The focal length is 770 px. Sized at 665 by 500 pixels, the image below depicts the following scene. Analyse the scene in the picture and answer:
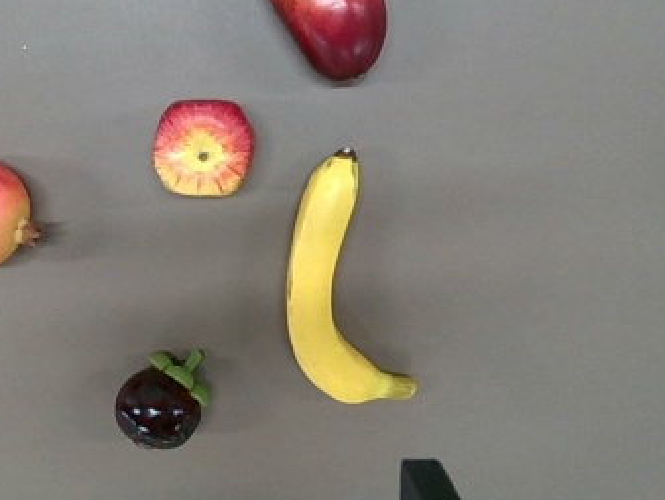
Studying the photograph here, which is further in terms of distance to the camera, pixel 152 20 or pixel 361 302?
pixel 361 302

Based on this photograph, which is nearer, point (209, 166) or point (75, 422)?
point (209, 166)

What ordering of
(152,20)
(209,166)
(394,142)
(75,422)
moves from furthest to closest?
1. (75,422)
2. (394,142)
3. (152,20)
4. (209,166)

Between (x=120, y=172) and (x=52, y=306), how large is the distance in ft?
0.38

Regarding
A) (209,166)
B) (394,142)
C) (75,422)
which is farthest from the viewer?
(75,422)

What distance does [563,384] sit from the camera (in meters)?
0.61

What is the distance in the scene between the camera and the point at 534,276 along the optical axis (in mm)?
582

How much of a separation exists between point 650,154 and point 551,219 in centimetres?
8.0

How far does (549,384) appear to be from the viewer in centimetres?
60.6

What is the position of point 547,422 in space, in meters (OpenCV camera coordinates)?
(0.160, 0.129, 0.614)

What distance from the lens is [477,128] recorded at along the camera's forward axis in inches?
21.57

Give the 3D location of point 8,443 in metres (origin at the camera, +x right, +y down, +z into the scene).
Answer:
(-0.254, 0.153, 0.581)

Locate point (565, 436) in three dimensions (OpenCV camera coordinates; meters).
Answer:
(0.174, 0.140, 0.619)

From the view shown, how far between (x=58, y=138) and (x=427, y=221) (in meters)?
0.27

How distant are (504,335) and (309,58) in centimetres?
25.4

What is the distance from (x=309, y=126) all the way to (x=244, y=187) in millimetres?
63

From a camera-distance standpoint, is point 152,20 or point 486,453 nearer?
point 152,20

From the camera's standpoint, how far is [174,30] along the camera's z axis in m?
0.51

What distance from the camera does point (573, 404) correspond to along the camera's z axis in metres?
0.61

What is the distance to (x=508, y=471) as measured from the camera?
623 mm

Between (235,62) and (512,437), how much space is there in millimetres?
353

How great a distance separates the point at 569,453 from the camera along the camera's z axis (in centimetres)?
62.3

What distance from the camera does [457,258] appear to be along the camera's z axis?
57.2cm
